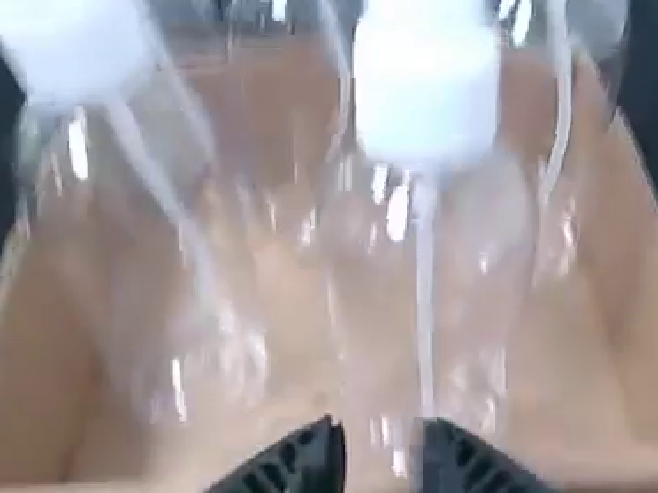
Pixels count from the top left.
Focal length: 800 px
Question: I'm trying to figure out how much farther back the point at (223, 410) is than the point at (9, 433). Any idea?
Answer: ~31 millimetres

Question: What's the depth to the point at (319, 405)?
Answer: ~207 millimetres

Question: Using depth, how far is the point at (62, 380) from the point at (69, 403)?
Answer: ~7 millimetres

Question: How far away from the viewer does the point at (575, 417) sit?
Answer: ~199 millimetres

Question: Guess how far the point at (214, 380) is from the lens.
Answer: ~219 millimetres

Question: Depth reading at the point at (69, 403)?
Answer: ~209 millimetres

Question: What distance is the point at (62, 380) from the camera at?
Answer: ~206 millimetres

